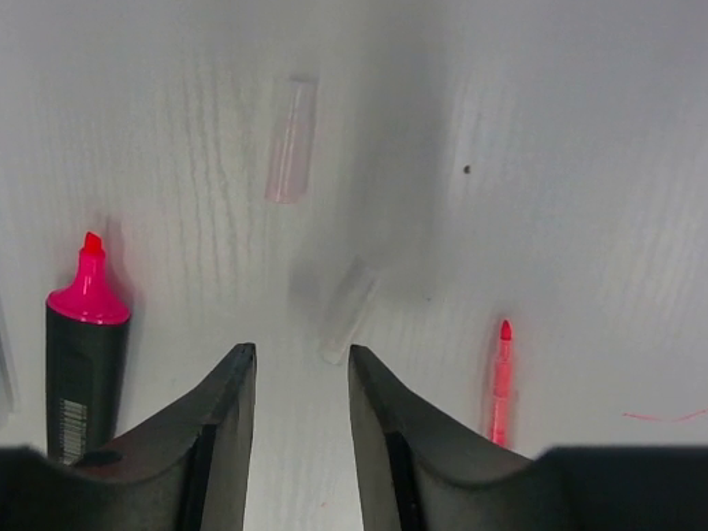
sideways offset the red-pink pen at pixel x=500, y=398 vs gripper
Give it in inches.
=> Close to 2.6 inches to the right.
